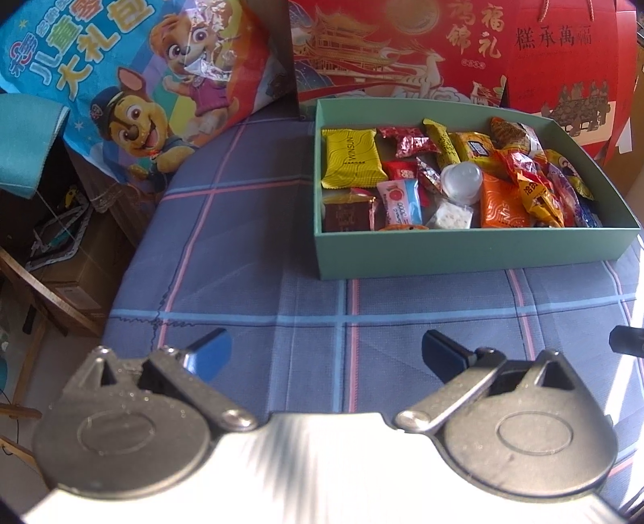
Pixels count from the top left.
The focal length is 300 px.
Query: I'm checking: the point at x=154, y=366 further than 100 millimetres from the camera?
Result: No.
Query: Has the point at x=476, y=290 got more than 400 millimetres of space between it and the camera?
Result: No.
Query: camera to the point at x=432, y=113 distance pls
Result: 359 millimetres.
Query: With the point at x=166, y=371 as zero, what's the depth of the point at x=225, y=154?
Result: 312 millimetres.
